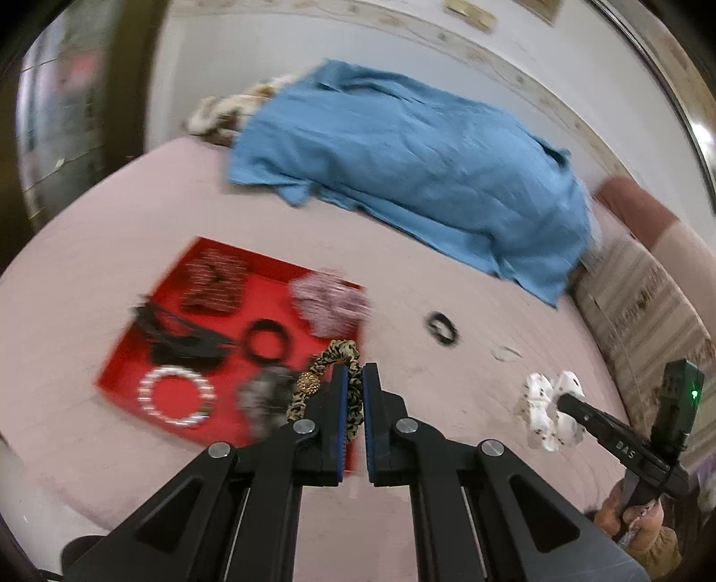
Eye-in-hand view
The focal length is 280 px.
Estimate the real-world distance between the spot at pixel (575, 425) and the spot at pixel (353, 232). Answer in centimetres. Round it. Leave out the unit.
47
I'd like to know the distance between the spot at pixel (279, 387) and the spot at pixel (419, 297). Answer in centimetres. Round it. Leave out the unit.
30
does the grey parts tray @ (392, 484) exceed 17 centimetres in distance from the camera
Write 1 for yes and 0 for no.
Not in the image.
